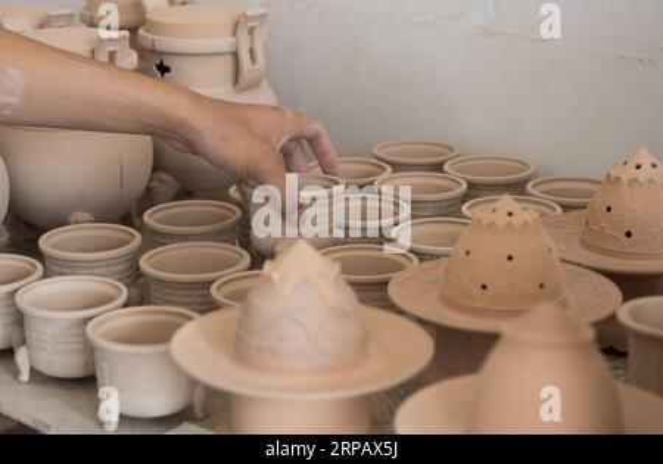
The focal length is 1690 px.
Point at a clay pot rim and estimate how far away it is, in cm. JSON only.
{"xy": [74, 311], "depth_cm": 128.4}
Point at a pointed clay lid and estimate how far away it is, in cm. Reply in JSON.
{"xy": [545, 380], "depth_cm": 100.2}
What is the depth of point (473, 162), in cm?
162.2
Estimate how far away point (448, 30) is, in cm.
167.2
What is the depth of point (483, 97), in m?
1.66
